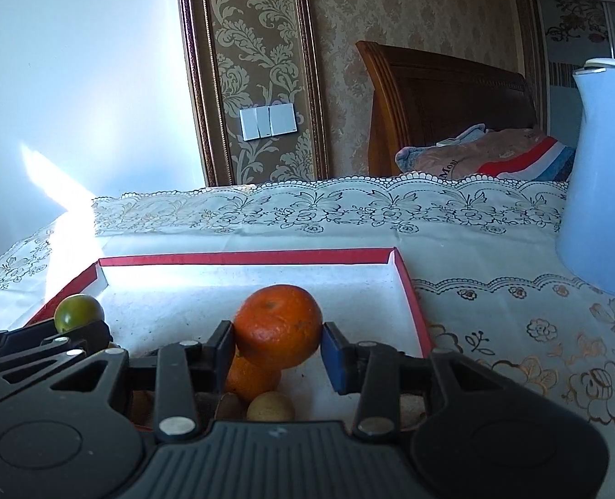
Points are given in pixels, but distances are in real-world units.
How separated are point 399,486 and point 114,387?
6.3 cm

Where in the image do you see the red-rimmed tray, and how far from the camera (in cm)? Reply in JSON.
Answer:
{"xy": [417, 308], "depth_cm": 22.2}

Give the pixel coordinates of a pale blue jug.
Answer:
(602, 185)

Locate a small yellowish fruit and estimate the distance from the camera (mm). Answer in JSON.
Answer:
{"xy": [271, 407], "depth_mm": 167}

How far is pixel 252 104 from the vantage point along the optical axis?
87.9 centimetres

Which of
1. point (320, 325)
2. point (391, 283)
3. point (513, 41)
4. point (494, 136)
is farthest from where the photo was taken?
point (513, 41)

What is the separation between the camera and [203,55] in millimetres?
743

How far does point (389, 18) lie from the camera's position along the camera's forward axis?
1.123 metres

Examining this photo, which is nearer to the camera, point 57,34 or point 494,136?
point 57,34

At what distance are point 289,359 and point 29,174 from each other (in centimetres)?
90.9

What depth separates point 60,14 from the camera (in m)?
0.540

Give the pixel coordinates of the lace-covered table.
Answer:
[515,367]

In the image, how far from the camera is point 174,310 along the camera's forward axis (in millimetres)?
291

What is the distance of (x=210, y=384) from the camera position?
0.305 feet

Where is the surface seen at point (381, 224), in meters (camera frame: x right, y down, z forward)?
(0.095, -0.032, 0.428)

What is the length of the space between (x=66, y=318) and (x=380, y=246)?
0.313 m

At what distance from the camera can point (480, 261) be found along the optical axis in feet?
1.073

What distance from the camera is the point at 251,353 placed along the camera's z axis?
0.417 ft

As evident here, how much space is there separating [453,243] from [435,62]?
128.1cm

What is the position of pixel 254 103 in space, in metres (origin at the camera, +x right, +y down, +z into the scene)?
(-0.142, -0.411, 0.883)

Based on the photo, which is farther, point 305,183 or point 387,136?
point 387,136
